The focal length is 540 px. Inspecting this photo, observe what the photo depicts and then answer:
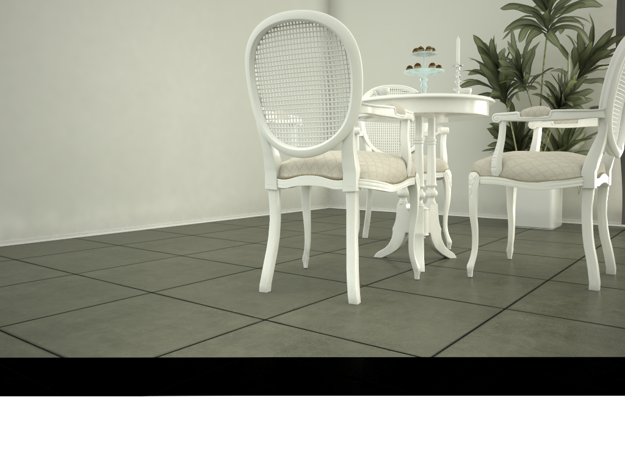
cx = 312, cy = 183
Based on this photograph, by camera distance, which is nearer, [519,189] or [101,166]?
[101,166]

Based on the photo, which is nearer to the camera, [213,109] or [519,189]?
[519,189]

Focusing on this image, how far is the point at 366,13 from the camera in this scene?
5.74m

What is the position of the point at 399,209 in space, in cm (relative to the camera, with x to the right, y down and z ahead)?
(46, 14, 285)

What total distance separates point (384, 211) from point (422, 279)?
10.7 ft

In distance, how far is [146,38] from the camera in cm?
417

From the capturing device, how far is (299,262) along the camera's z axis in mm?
2787

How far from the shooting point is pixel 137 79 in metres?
4.11

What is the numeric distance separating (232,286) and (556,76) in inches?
143

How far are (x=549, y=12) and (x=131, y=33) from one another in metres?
3.06

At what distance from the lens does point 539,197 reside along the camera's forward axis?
4.16 meters

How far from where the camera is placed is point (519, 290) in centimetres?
218

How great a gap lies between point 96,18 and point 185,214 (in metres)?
1.65

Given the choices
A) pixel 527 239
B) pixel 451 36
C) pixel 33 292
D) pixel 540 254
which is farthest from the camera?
pixel 451 36

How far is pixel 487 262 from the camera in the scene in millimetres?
2783

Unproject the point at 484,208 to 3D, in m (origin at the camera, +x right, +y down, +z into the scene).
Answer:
(1.61, 0.23, 5.02)

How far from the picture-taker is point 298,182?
209 cm

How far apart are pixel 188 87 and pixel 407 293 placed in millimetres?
3017

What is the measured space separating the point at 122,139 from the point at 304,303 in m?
2.58

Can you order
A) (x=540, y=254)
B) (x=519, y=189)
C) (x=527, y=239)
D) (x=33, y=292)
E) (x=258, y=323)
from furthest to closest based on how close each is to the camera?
(x=519, y=189) → (x=527, y=239) → (x=540, y=254) → (x=33, y=292) → (x=258, y=323)

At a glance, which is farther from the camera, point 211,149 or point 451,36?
point 451,36

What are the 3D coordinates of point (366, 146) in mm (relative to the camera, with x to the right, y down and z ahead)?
(369, -250, 3682)

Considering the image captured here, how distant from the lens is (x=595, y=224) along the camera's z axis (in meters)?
4.44
